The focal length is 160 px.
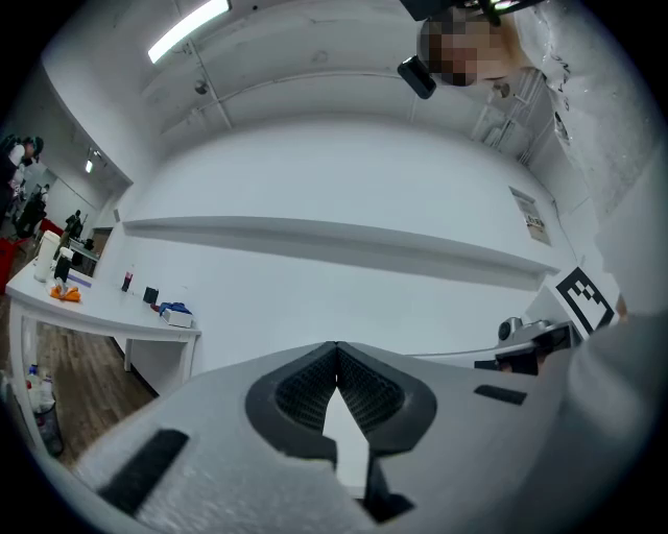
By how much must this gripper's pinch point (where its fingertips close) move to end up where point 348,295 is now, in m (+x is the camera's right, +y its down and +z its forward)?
(0.062, 0.111, 0.718)

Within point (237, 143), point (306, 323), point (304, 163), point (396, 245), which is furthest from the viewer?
point (237, 143)

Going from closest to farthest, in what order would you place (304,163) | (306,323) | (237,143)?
1. (306,323)
2. (304,163)
3. (237,143)

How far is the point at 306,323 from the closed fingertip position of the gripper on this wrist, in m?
0.729

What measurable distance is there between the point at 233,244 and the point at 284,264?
0.451m

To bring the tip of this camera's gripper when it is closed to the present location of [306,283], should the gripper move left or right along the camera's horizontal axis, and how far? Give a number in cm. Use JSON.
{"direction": "left", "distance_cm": 16.8}

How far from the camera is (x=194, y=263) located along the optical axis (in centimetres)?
96.2

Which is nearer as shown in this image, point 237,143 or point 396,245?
point 396,245

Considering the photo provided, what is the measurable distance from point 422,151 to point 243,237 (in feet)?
5.188

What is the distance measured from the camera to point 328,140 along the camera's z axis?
1167 mm

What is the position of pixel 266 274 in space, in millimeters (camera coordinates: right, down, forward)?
(-409, 59, 898)

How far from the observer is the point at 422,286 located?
0.825m

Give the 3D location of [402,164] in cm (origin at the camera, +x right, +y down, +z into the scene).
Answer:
(48.9, -73.4, 98.0)

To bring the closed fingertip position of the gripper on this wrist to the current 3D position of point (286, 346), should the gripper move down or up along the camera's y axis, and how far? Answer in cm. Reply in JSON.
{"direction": "down", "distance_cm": 36.5}

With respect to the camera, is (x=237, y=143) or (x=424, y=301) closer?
(x=424, y=301)

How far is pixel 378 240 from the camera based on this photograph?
0.906 meters

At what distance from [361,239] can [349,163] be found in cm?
57.4

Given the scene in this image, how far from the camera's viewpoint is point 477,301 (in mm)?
759

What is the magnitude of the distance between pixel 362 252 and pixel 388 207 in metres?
0.304

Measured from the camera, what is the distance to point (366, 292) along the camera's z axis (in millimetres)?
829

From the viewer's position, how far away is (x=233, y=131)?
156.0 cm

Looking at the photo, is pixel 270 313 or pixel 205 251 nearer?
pixel 270 313

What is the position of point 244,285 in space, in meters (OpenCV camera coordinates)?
(-0.547, 0.123, 0.876)

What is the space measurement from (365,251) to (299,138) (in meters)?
1.275

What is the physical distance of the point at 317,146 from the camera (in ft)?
3.702

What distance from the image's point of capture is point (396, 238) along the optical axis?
84.8cm

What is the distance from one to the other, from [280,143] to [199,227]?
3.468 ft
